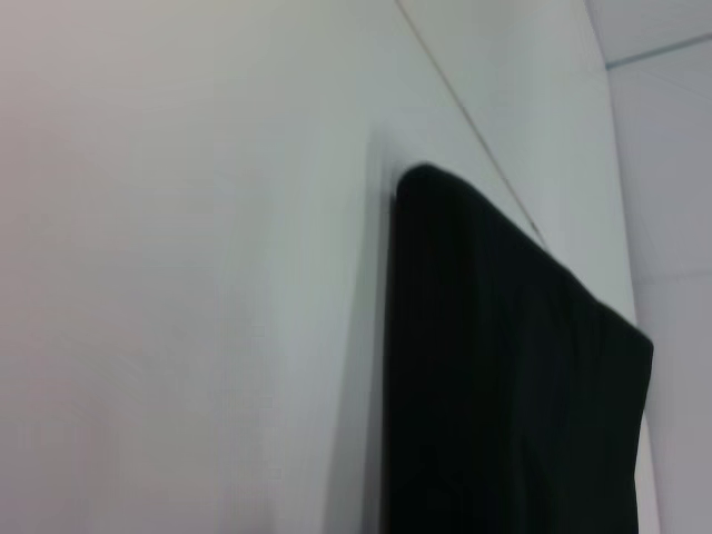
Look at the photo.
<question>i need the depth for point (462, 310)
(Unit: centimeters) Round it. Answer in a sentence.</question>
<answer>The depth of point (462, 310) is 25 centimeters.</answer>
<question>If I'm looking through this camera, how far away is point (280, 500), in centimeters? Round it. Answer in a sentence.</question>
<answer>The distance from the camera to point (280, 500) is 18 centimeters.</answer>
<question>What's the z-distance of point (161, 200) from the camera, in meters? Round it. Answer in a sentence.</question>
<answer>Point (161, 200) appears at a camera distance of 0.17 meters.</answer>
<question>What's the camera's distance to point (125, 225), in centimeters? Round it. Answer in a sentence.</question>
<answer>Looking through the camera, point (125, 225) is about 15 centimeters away.</answer>
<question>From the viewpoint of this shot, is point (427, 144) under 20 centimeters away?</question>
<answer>No.</answer>
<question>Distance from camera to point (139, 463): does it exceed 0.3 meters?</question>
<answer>No.</answer>
